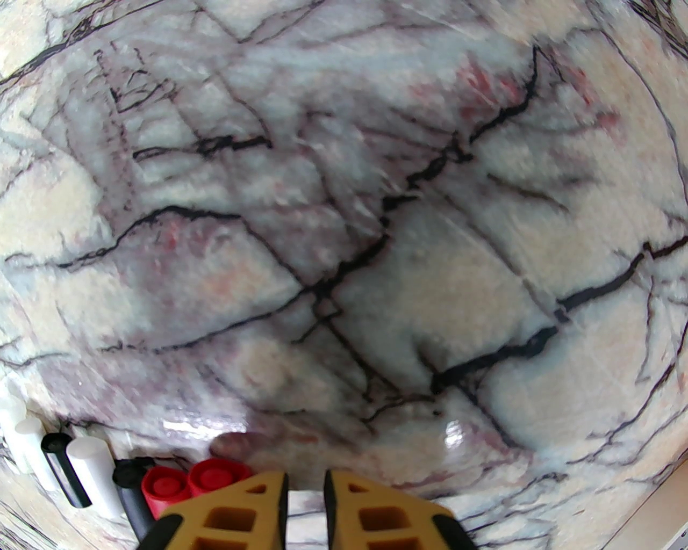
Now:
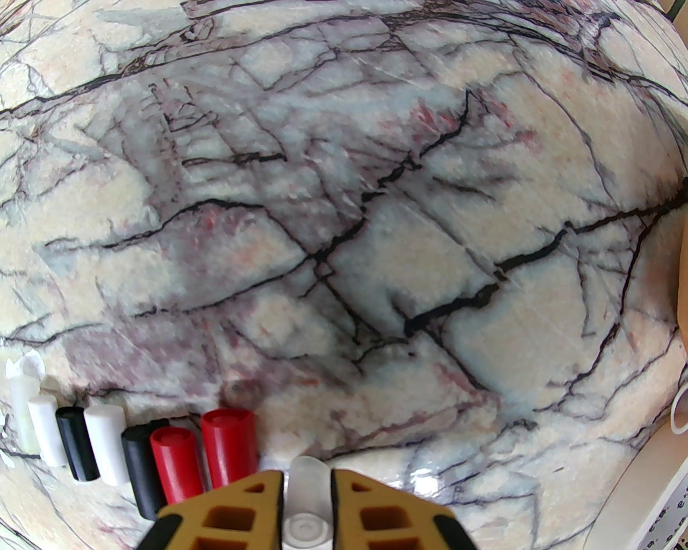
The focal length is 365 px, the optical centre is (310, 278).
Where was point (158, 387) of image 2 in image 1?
[137, 427]
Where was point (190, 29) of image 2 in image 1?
out of view
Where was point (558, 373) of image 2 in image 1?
[602, 424]
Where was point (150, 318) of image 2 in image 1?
[117, 353]
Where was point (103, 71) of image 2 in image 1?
[48, 42]
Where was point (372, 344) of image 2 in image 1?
[388, 401]
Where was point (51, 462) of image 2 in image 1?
[46, 486]
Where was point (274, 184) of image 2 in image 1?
[255, 183]
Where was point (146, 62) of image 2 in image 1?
[92, 24]
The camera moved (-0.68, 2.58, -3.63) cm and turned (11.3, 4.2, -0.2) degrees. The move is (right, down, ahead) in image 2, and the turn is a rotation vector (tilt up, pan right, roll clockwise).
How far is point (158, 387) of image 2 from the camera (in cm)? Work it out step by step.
In image 1: (137, 427)
Lens distortion: too large to triangulate
Depth ≈ 12.0 cm
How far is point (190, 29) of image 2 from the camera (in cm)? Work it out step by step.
In image 1: out of view, so can't triangulate
Depth ≈ 12.4 cm
